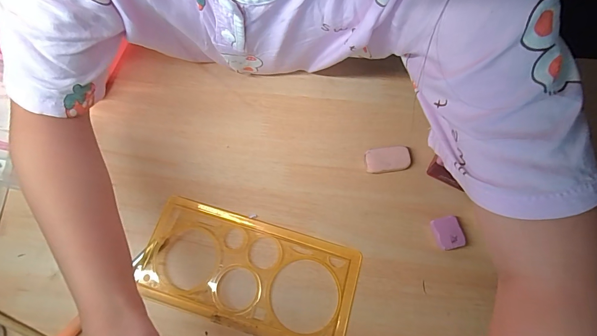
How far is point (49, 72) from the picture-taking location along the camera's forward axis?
0.721ft

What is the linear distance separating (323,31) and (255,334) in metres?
0.266

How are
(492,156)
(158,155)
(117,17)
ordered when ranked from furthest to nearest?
(158,155), (117,17), (492,156)

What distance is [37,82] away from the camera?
0.222 metres

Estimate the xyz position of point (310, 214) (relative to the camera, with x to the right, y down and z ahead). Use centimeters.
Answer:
(1.2, 4.8, 32.9)

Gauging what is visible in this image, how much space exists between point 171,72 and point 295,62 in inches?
7.08

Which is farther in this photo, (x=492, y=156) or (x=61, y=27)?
(x=61, y=27)

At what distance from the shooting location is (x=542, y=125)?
149mm

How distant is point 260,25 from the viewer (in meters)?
0.250

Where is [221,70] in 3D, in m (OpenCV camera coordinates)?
(-0.098, -0.123, 0.402)

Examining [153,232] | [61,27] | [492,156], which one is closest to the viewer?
[492,156]

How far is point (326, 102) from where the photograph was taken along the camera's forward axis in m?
0.376

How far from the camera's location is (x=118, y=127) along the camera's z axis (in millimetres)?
376

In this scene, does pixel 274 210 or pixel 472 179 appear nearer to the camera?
pixel 472 179

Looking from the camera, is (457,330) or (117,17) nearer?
(117,17)

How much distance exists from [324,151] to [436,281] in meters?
0.171

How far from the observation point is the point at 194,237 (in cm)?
32.6

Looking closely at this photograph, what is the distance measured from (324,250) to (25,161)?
0.252 metres

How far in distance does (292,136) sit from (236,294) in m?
0.175

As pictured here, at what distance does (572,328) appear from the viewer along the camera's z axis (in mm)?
145

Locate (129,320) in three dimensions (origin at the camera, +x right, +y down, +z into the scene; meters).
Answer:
(-0.099, 0.089, 0.186)

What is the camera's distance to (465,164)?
0.177 meters

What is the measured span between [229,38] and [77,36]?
0.109 meters
